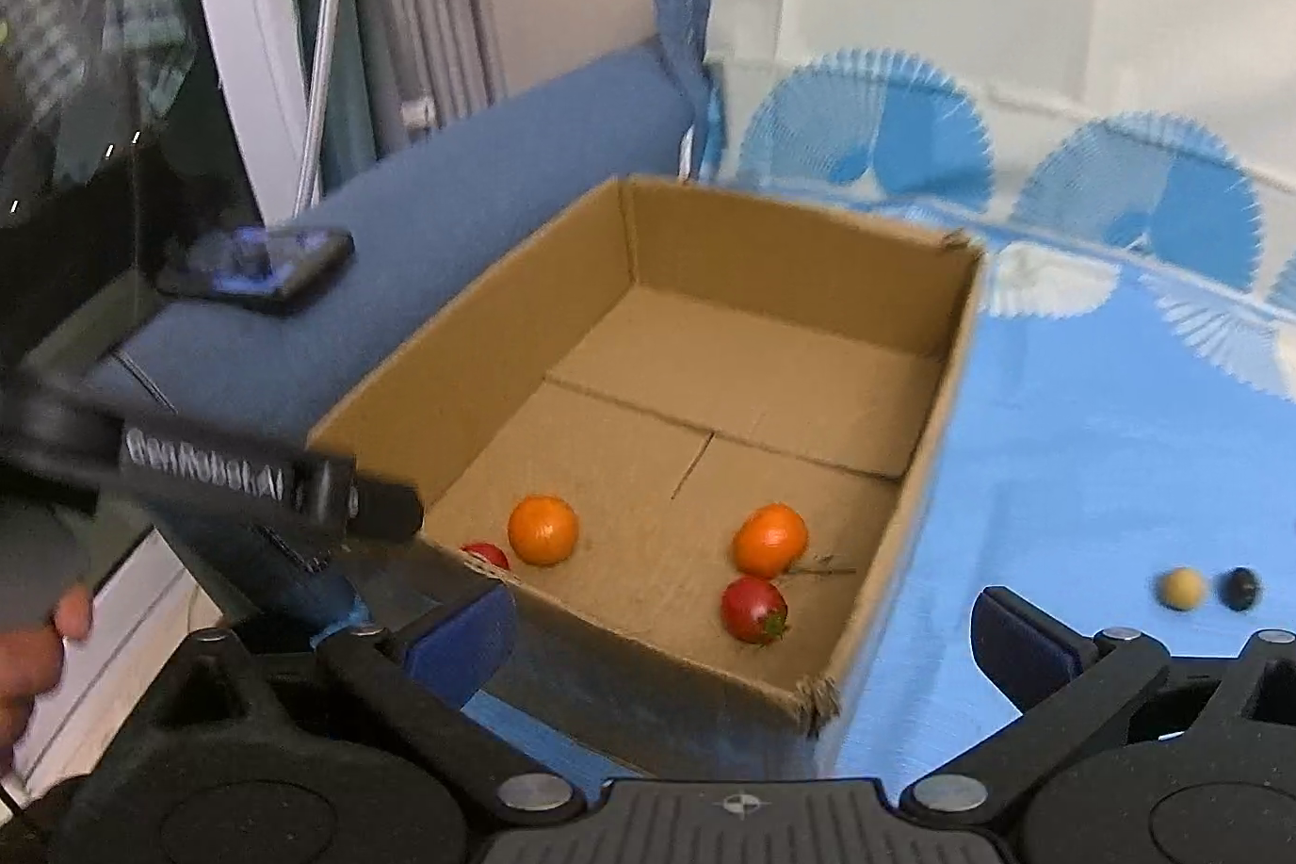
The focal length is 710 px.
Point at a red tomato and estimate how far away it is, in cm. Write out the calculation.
Location: (753, 609)
Opposite edges: (754, 577), (754, 643)
Size in pixels = 643 - 577 = 66 px
Real size ~ 3.3 cm
Depth = focal length * real size / size in pixels = 710 * 3.3 / 66 = 35.5 cm
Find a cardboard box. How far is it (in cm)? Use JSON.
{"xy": [680, 358], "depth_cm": 50.8}
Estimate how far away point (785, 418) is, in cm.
46.3
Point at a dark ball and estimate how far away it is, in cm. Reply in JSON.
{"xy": [1239, 588], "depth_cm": 35.3}
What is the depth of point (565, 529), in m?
0.364
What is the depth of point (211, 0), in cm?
70.1
